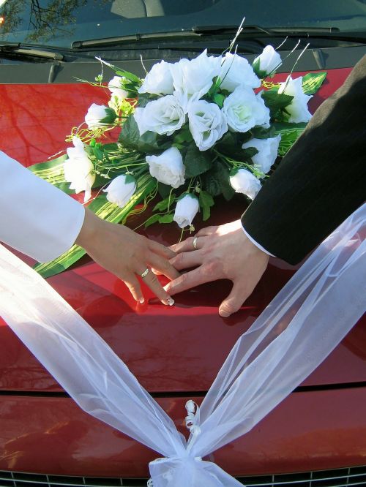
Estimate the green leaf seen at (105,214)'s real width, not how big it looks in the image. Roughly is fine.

5 centimeters.

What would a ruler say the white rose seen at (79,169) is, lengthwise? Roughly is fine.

11 centimeters.

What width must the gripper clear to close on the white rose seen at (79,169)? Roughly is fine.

5 centimeters.

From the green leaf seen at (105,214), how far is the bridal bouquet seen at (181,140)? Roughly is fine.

19 centimeters.

